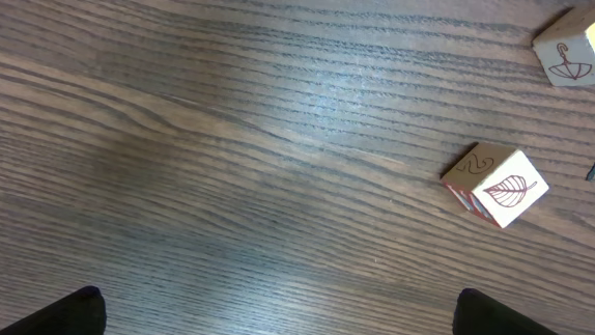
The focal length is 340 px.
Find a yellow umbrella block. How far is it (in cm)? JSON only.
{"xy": [572, 57], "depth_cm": 16.3}
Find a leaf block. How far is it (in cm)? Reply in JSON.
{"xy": [498, 187], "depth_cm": 16.6}
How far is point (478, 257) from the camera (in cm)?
20.9
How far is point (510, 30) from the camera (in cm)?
17.7
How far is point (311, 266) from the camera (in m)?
0.202
